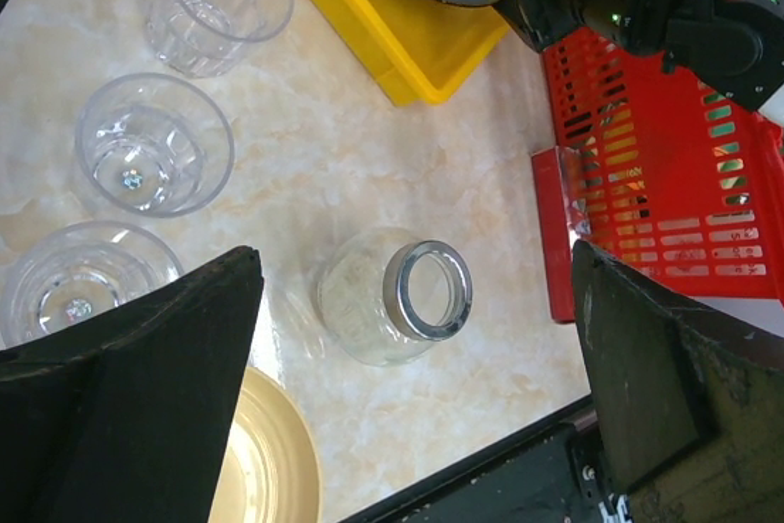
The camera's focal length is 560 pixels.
The range from the camera to the plate at column 268, row 486 is 38.0 cm.
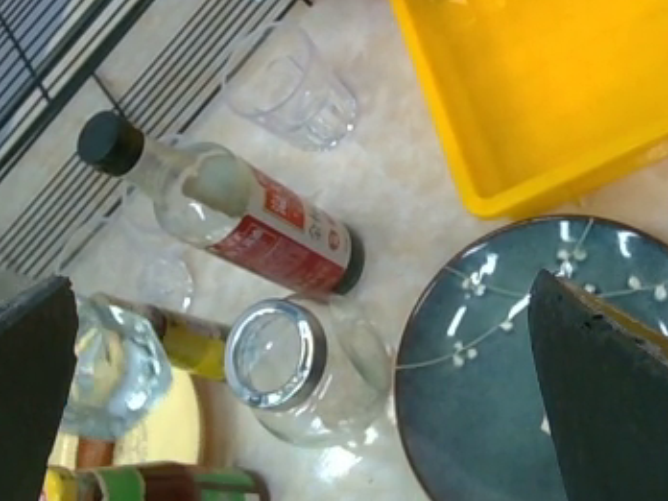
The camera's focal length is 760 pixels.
The range from the camera to the yellow tray at column 617, row 8 is 54.8 cm.
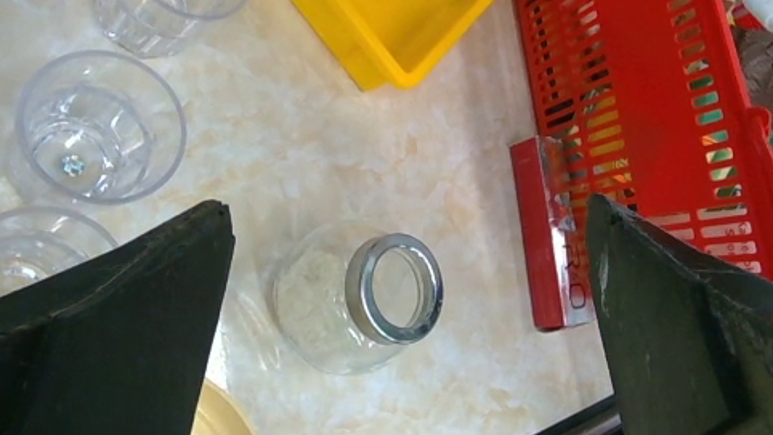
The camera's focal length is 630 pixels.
The range from the camera to the jar is 37.6 cm.
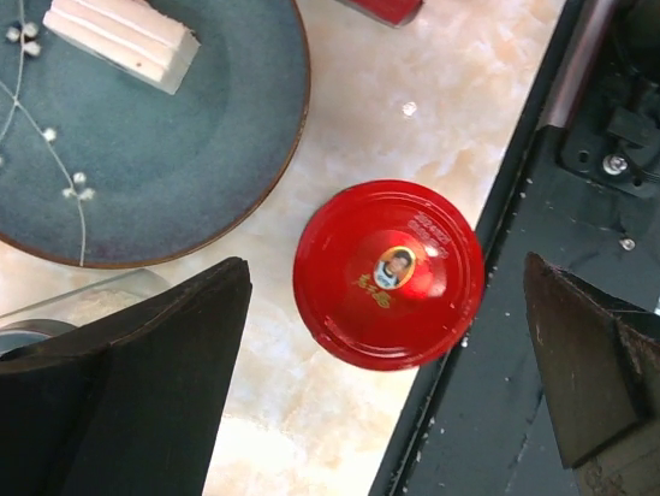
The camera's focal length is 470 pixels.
The range from the camera to the red lid is 15.8 cm.
